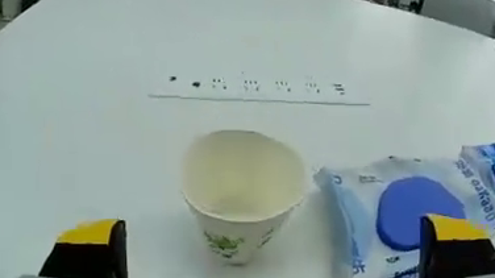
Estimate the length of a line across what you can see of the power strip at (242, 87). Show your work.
Physical span ≈ 27.3 cm
Opposite edges: (157, 84), (356, 92)
Apparent span = √((356 - 157)² + (92 - 84)²) = 199 px
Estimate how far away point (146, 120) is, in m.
0.277
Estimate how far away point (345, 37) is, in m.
0.563
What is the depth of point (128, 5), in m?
0.542
